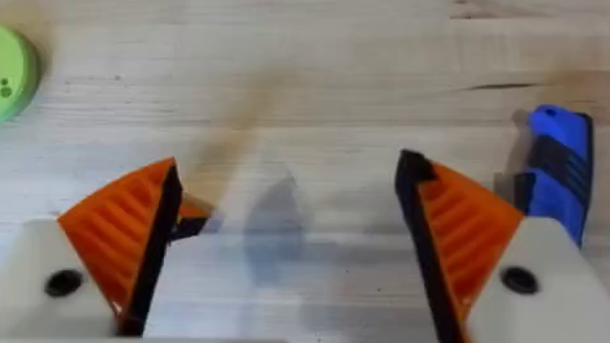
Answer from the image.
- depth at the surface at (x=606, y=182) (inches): 16
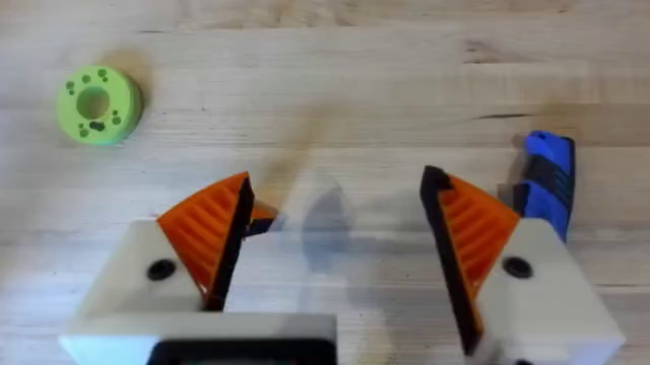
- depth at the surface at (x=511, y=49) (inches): 16
